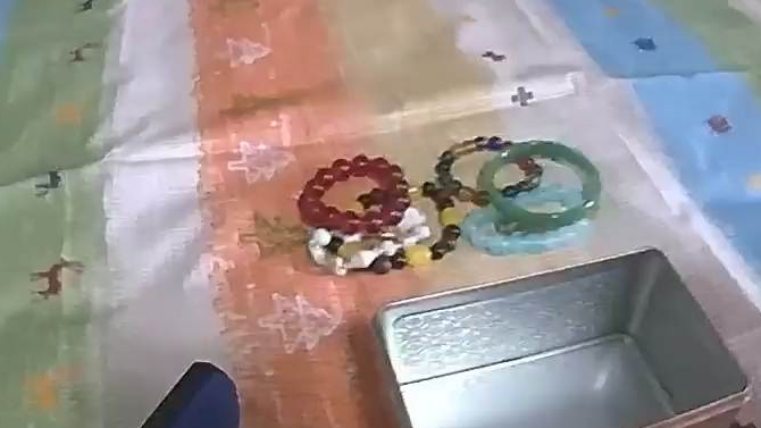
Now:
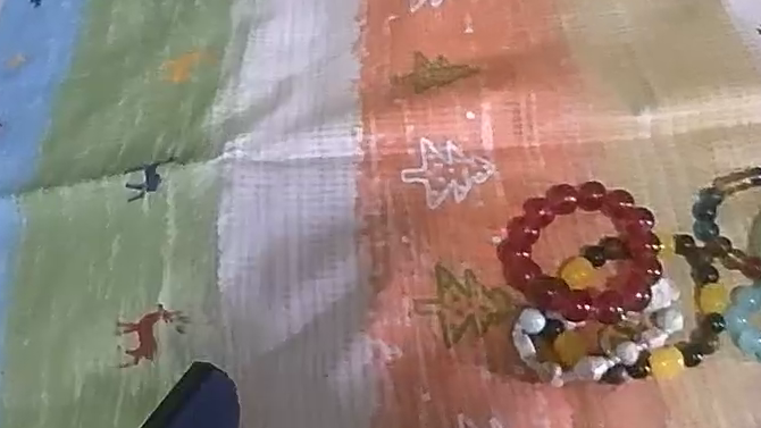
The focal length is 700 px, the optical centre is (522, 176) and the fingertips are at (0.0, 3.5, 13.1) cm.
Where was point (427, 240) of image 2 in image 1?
[248, 200]
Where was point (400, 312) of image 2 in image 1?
[231, 241]
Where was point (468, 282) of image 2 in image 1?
[277, 224]
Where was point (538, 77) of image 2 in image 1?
[322, 100]
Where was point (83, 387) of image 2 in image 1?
[5, 321]
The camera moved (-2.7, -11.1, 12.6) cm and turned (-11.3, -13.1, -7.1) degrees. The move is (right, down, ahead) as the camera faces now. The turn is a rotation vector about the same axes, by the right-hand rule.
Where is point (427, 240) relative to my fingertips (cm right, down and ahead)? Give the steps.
Match in image 1: (248, 200)
Lens distortion: small
Corrected for the turn = (248, 200) rotated by (11.3, 13.1, 7.1) degrees = (425, 40)
Shift in y = 40 - 240 = -200 px
Pixels from centre = 40 - 176 = -136 px
Depth = (focal length × move down - pixels from centre × move ahead) / shift = (700 × (-11.1) - (-136) × 12.6) / (-200) = (-7770 - (-1713.6)) / (-200) = -6056.4 / (-200) = 30.3 cm
Right of the camera = (x - centre x) × depth / focal length = (427 - 522) × 30.3 / 700 = -4.1 cm
Down from the camera = (y - centre y) × depth / focal length = (240 - 176) × 30.3 / 700 = 2.8 cm
Offset = (right, down, depth) - fingertips = (-4.1, 2.8, 30.3) - (0.0, 3.5, 13.1) = (-4.1, -0.7, 17.2) cm
Is that point where the fingertips would close? no
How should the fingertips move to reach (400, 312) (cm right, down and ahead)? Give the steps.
Match in image 1: (231, 241)
Lens distortion: large, but it mostly cancels out here
Corrected for the turn = (231, 241) rotated by (11.3, 13.1, 7.1) degrees = (407, 78)
Shift in y = 78 - 312 = -234 px
Pixels from centre = 78 - 176 = -98 px
Depth = (focal length × move down - pixels from centre × move ahead) / shift = (700 × (-11.1) - (-98) × 12.6) / (-234) = (-7770 - (-1234.8)) / (-234) = -6535.2 / (-234) = 27.9 cm
Right of the camera ≈ -5.0 cm
Down from the camera ≈ 5.6 cm
Offset = (right, down, depth) - fingertips = (-5.0, 5.6, 27.9) - (0.0, 3.5, 13.1) = (-5.0, 2.1, 14.8) cm
Is that point where the fingertips would close? no
